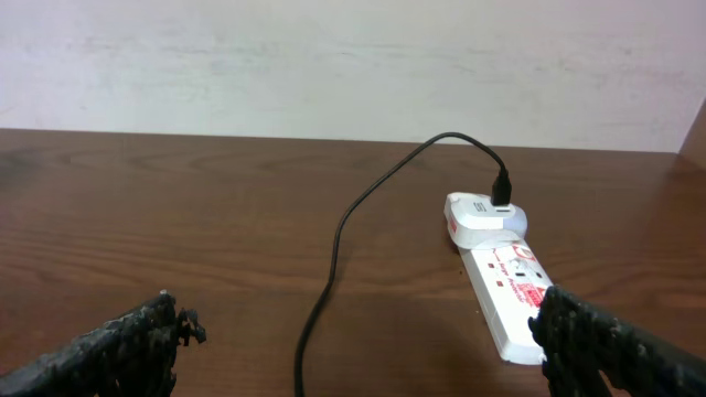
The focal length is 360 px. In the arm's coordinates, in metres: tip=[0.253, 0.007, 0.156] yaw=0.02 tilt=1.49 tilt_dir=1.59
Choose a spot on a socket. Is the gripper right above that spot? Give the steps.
Socket: at (502, 275)
Spot straight below the gripper: below the picture
Error right in the picture ≈ 0.135 m
Error up in the picture ≈ 0.176 m
Picture right, in the arm's axes = (cos(yaw), sin(yaw)) = (cos(0.02), sin(0.02)) = (1.000, 0.020)
Picture up, in the arm's axes = (-sin(yaw), cos(yaw)) = (-0.020, 1.000)
Move = error right * picture right + error up * picture up = 0.135 * (1.000, 0.020) + 0.176 * (-0.020, 1.000) = (0.131, 0.179) m
Target = tip + move = (0.253, 0.007) + (0.131, 0.179) = (0.384, 0.186) m
Distance to move = sqrt(0.131^2 + 0.179^2) = 0.222 m
Lined up (within 0.02 m)? 0.222 >= 0.02, so no
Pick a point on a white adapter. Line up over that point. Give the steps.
White adapter: at (483, 212)
Spot straight below the gripper: below the picture
Error right in the picture ≈ 0.127 m
Error up in the picture ≈ 0.226 m
Picture right, in the arm's axes = (cos(yaw), sin(yaw)) = (cos(0.02), sin(0.02)) = (1.000, 0.020)
Picture up, in the arm's axes = (-sin(yaw), cos(yaw)) = (-0.020, 1.000)
Move = error right * picture right + error up * picture up = 0.127 * (1.000, 0.020) + 0.226 * (-0.020, 1.000) = (0.122, 0.229) m
Target = tip + move = (0.253, 0.007) + (0.122, 0.229) = (0.375, 0.236) m
Distance to move = sqrt(0.122^2 + 0.229^2) = 0.259 m
Lined up before the move (within 0.02 m)? 0.259 >= 0.02, so no
